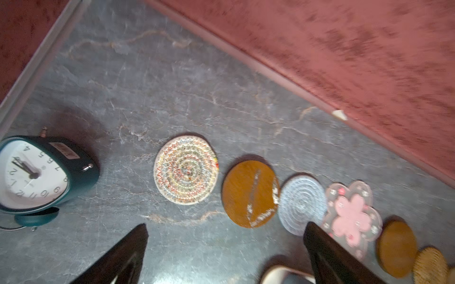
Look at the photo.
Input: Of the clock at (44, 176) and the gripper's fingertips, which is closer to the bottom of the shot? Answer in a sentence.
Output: The gripper's fingertips are nearer the bottom of the shot than the clock at (44, 176).
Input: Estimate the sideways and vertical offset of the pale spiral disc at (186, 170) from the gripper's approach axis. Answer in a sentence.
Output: The in-plane displacement from the gripper axis to the pale spiral disc at (186, 170) amounts to 66 mm to the left and 74 mm down.
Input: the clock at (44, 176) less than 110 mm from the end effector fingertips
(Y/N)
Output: N
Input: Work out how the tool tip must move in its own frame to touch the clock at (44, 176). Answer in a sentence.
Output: The fingertips will meet the clock at (44, 176) after a gripper-frame move of 208 mm to the left, 29 mm down and 83 mm forward.
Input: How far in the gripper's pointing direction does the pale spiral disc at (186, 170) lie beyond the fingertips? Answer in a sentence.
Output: The forward distance from the fingertips along the gripper's axis to the pale spiral disc at (186, 170) is 156 mm.
